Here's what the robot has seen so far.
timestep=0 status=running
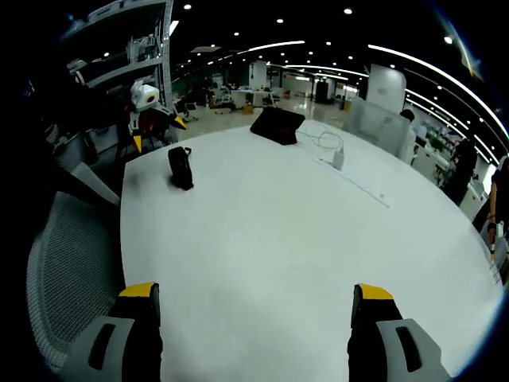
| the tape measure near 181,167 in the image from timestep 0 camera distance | 0.37 metres. |
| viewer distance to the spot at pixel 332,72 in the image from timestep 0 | 3.97 metres. |
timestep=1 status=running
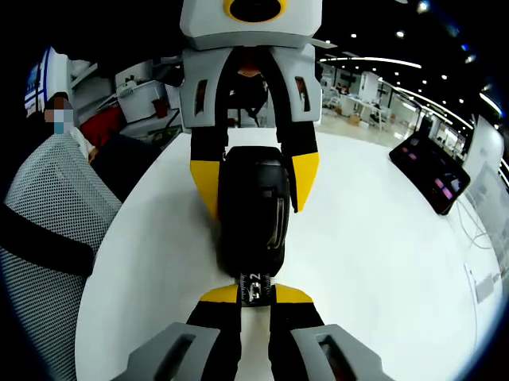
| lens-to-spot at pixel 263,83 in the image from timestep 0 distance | 4.41 metres. |
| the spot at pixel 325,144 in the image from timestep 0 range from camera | 0.64 metres. |
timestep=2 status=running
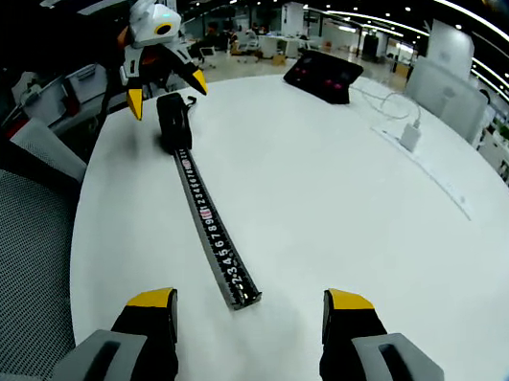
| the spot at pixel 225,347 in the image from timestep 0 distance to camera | 0.15 metres. |
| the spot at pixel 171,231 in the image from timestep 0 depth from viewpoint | 0.29 metres. |
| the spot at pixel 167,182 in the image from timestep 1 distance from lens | 0.24 metres. |
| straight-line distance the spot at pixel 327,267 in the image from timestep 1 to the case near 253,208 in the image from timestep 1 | 0.10 metres. |
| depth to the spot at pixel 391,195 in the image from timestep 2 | 0.24 metres. |
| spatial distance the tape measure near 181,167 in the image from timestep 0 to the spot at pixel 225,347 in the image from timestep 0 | 0.37 metres. |
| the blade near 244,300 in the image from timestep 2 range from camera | 0.15 metres. |
